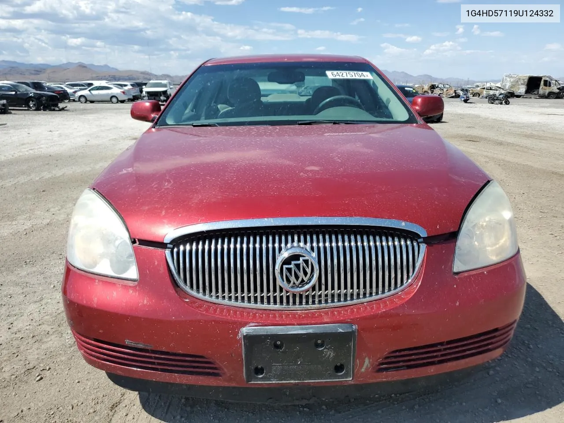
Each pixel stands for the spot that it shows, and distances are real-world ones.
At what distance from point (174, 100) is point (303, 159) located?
146 centimetres

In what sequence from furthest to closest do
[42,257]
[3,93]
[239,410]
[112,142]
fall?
[3,93] → [112,142] → [42,257] → [239,410]

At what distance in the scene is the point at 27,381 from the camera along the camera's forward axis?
7.36ft

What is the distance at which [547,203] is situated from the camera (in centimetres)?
536

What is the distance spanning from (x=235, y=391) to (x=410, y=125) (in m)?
1.85

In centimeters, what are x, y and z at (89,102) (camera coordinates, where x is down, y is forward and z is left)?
(-889, 3744, 1568)

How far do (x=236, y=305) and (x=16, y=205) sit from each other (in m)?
4.97

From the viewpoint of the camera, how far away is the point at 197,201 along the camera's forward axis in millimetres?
1659

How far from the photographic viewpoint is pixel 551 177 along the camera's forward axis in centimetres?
675

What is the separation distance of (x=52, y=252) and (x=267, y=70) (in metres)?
2.38

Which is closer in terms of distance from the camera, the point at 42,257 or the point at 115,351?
the point at 115,351

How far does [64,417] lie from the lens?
199cm

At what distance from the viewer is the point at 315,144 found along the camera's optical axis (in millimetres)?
2240

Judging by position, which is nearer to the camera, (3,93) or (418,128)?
(418,128)

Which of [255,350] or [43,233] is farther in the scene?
[43,233]

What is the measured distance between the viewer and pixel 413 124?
2799 millimetres

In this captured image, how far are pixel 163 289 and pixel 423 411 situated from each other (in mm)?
1244

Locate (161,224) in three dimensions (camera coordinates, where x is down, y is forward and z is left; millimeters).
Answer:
(46, 1614, 424)

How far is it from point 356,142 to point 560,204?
4.14 metres

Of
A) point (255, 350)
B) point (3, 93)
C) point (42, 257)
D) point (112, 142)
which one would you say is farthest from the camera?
point (3, 93)

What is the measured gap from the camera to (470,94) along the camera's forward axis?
48344 millimetres

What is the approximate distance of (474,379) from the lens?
2195 mm

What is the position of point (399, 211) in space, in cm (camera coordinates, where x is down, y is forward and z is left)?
(0, 162, -42)
